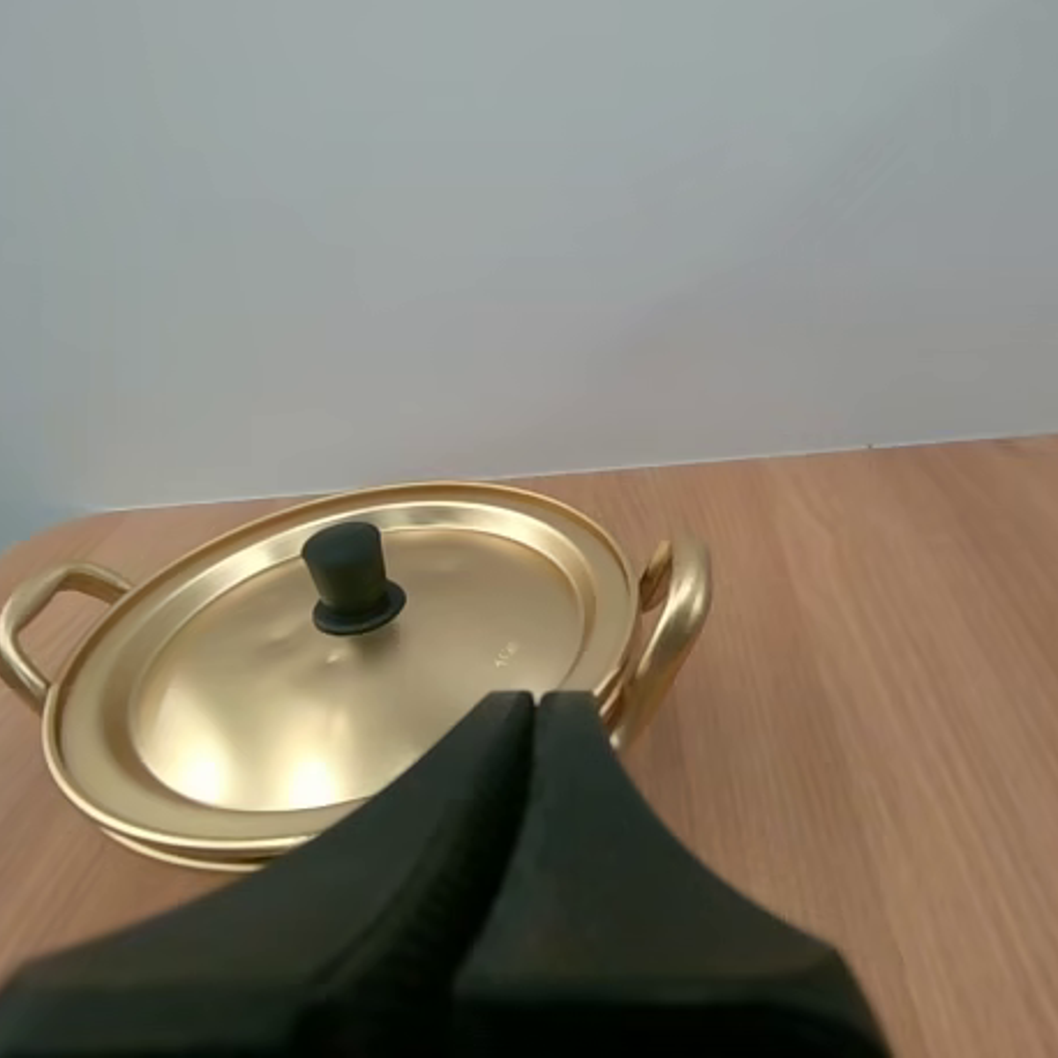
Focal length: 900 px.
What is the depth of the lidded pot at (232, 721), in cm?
22.9
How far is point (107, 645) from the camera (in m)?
0.266
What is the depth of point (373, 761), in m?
0.220
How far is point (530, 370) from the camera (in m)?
0.478
